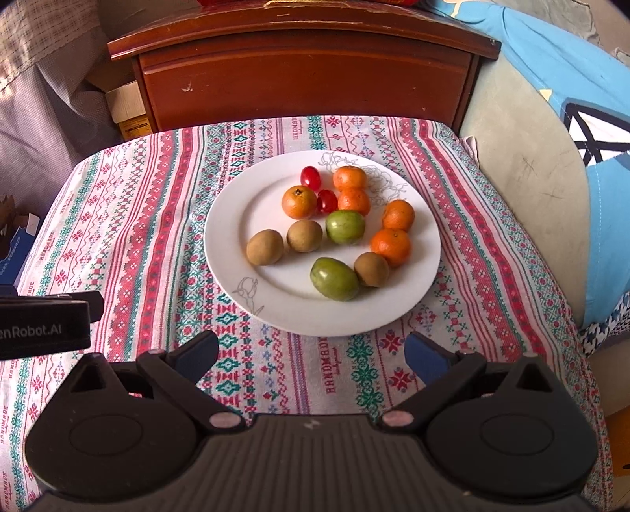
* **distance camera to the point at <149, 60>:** 26 cm
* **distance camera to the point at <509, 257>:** 24 cm
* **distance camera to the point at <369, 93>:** 33 cm
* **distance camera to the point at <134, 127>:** 46 cm
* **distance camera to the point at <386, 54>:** 28 cm
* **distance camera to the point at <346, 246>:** 25 cm
